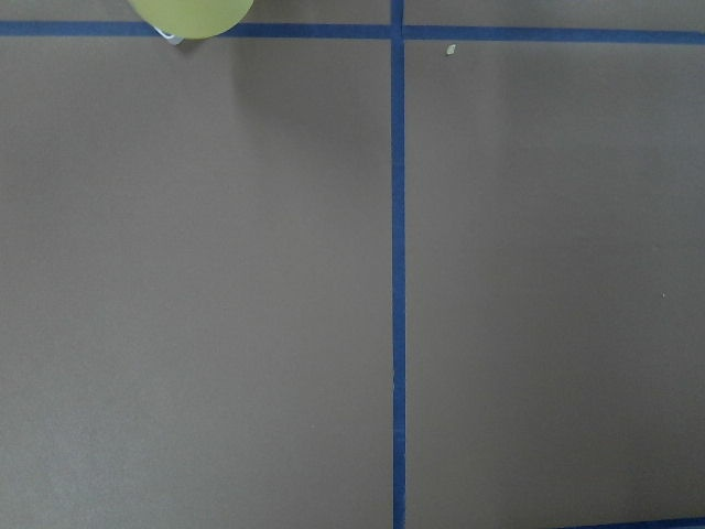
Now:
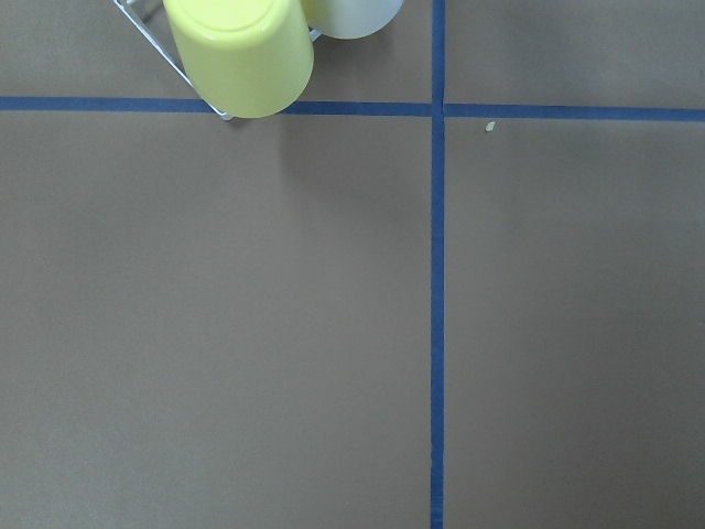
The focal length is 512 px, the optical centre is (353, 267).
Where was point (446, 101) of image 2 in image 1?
[405, 23]
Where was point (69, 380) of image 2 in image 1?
[29, 318]
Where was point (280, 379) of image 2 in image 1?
[242, 312]
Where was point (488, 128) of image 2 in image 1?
[449, 51]
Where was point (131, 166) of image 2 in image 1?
[76, 95]
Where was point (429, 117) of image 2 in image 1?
[387, 39]
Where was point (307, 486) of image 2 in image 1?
[274, 413]
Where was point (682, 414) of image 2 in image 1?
[634, 337]
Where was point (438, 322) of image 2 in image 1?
[399, 252]
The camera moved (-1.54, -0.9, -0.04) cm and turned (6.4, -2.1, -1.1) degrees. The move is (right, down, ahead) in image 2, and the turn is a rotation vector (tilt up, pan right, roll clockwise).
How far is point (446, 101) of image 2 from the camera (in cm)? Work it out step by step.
In image 1: (405, 23)
Lens distortion: small
Corrected for the turn = (405, 23) rotated by (-6.4, 2.1, 1.1) degrees = (425, 90)
Parallax in x = 425 − 446 = -21 px
Pixels from centre = 425 − 353 = 72 px
Depth = (focal length × move right − pixels from centre × move ahead) / parallax = (512 × (-1.54) − 72 × (-0.04)) / (-21) = (-788.48 − (-2.88)) / (-21) = -785.6 / (-21) = 37.4 cm
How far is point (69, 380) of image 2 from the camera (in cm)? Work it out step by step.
In image 1: (29, 318)
Lens distortion: small
Corrected for the turn = (29, 318) rotated by (-6.4, 2.1, 1.1) degrees = (48, 369)
Parallax in x = 48 − 69 = -21 px
Pixels from centre = 48 − 353 = -305 px
Depth = (focal length × move right − pixels from centre × move ahead) / parallax = (512 × (-1.54) − (-305) × (-0.04)) / (-21) = (-788.48 − 12.2) / (-21) = -800.68 / (-21) = 38.1 cm
